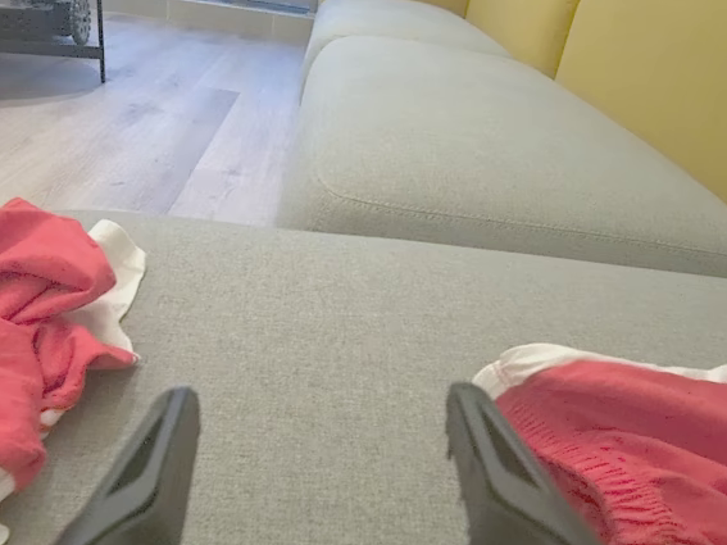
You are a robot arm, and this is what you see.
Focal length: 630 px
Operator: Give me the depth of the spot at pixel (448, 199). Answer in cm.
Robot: 69.2 cm.
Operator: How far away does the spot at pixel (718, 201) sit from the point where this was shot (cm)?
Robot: 83.5 cm.
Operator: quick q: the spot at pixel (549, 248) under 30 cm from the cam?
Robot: No.
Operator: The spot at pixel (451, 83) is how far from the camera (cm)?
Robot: 113.2 cm.
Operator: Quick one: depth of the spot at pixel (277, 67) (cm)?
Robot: 297.4 cm.
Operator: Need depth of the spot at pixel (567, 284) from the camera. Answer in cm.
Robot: 45.8 cm.
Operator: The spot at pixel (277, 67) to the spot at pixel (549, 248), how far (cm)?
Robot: 252.3 cm.
